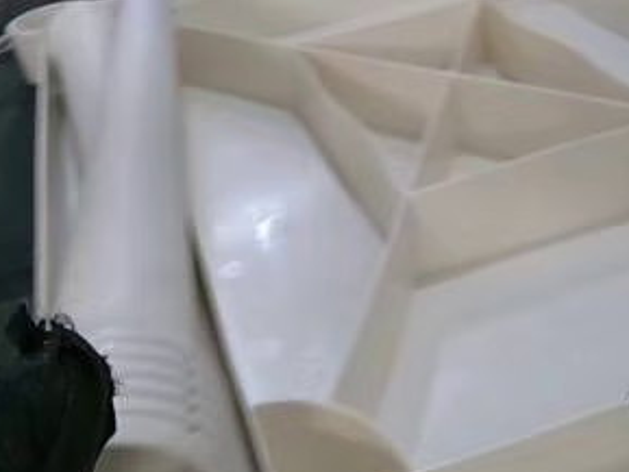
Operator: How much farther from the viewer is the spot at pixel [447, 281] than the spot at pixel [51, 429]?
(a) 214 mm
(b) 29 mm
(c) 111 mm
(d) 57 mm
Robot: (a) 214 mm
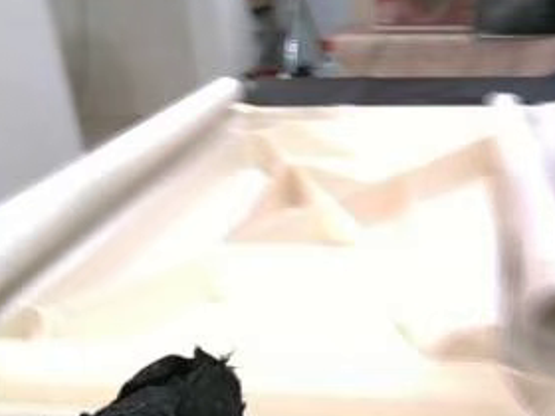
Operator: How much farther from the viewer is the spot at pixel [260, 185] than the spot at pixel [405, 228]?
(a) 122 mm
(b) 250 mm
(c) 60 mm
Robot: (a) 122 mm
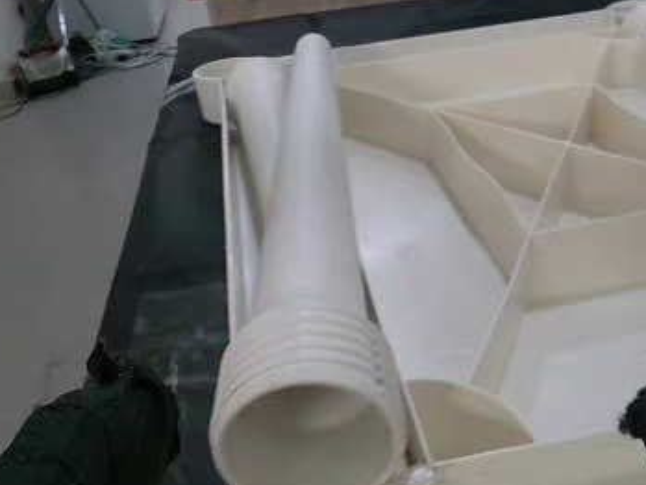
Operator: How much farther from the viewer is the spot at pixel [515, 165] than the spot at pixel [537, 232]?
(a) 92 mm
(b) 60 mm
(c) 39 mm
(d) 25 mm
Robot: (a) 92 mm
